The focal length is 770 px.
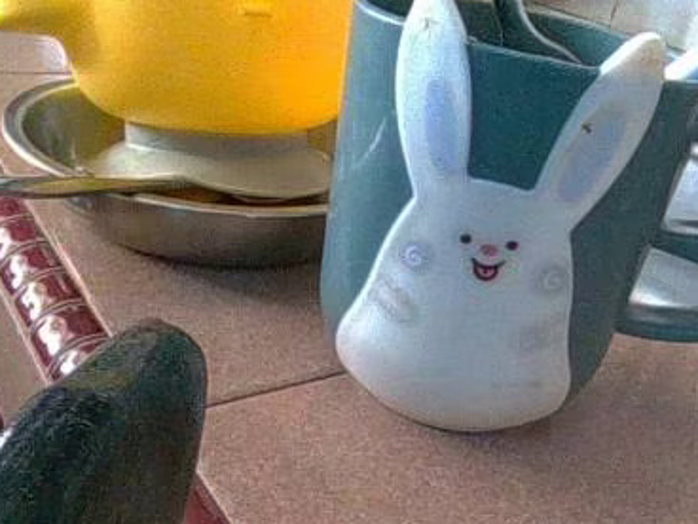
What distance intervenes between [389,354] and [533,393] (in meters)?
0.036

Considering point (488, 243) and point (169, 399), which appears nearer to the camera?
point (169, 399)

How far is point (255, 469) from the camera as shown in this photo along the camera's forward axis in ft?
0.556

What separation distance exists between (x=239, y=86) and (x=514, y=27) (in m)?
0.097

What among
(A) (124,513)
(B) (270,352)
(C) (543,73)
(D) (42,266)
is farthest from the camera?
(D) (42,266)

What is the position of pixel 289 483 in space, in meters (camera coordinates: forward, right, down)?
(0.167, -0.013, 0.049)

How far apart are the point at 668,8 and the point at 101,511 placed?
691mm

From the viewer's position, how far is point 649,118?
0.475ft

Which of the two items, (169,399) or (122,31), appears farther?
(122,31)

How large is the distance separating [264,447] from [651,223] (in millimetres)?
101

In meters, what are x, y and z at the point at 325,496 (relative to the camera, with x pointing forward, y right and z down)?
(0.165, -0.005, 0.052)

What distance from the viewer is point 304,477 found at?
170 mm

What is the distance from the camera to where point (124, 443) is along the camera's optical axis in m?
0.071

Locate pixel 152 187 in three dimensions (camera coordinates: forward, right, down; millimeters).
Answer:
(237, -59, -22)

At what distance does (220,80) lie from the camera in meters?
0.247

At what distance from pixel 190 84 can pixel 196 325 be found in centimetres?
7.9

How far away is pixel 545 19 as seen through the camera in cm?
20.0

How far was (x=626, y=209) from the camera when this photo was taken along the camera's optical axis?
0.516ft

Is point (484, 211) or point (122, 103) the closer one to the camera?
point (484, 211)

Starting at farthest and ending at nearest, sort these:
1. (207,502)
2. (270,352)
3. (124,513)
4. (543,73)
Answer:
(270,352) > (207,502) > (543,73) > (124,513)

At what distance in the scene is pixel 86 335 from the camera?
0.210 meters

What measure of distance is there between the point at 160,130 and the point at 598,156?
16.2 centimetres

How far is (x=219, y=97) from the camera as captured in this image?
0.250 metres
